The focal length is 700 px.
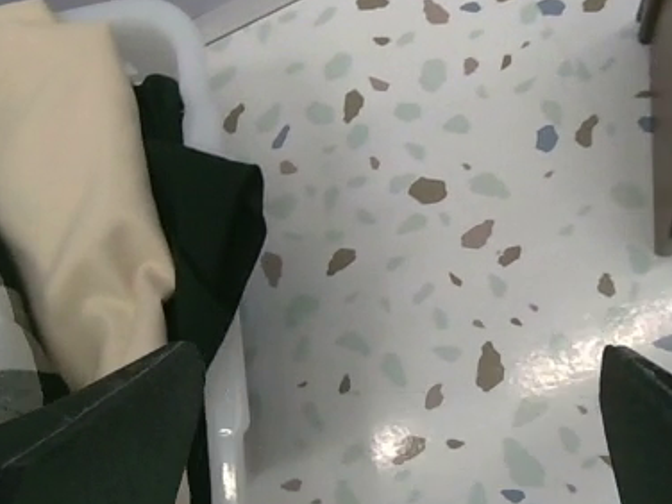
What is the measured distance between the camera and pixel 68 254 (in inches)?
11.83

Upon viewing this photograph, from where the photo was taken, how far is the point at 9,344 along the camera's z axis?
0.274 meters

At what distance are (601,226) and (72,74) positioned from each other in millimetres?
262

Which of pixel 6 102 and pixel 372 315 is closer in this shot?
pixel 6 102

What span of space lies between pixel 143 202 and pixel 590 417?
0.759 ft

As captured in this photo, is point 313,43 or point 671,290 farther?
point 313,43

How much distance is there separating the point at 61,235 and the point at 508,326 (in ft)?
0.698

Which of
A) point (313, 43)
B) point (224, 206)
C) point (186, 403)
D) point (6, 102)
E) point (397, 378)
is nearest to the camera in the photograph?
point (186, 403)

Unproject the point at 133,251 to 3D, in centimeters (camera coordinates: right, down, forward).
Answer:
(-8.1, 0.0, 29.8)

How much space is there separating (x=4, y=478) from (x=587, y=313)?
0.307 metres

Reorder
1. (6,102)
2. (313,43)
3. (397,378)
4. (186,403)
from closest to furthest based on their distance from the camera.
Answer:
(186,403) < (6,102) < (397,378) < (313,43)

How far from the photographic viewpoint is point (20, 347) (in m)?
0.276

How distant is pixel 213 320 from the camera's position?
0.271 metres

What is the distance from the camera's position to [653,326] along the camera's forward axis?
333mm

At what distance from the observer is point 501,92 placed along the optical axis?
0.386 metres

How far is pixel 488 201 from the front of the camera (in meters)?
0.374

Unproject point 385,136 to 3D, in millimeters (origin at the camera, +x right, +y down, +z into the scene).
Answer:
(29, -66, 401)

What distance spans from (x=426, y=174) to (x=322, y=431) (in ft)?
0.493

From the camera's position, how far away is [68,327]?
0.302m

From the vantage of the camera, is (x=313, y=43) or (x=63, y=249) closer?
(x=63, y=249)

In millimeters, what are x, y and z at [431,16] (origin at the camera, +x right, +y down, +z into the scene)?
(57, -140, 409)

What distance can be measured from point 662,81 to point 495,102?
9.4 centimetres

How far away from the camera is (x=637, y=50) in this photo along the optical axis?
1.206 feet
